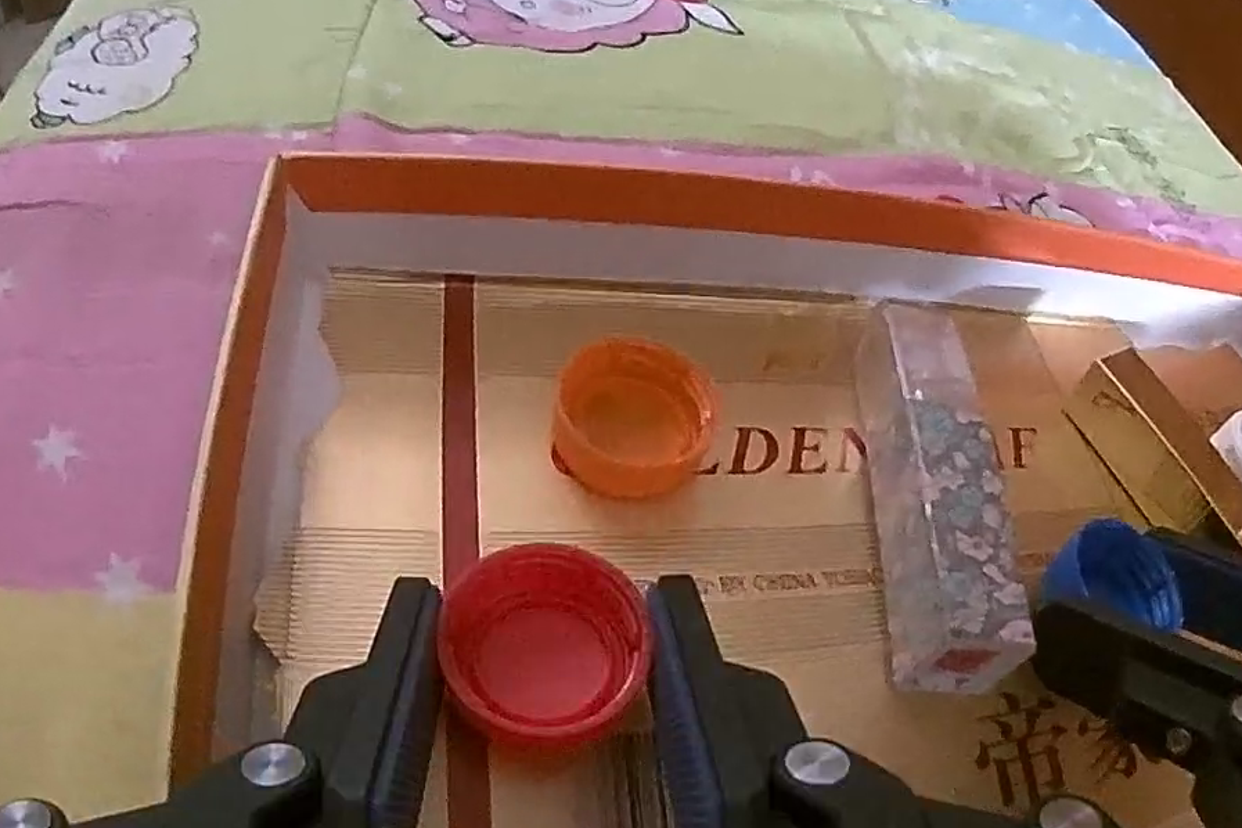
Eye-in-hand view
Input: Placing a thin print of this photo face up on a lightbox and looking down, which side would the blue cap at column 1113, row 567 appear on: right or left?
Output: right
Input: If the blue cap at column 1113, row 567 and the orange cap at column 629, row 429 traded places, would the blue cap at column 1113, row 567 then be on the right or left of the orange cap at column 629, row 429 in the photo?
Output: left
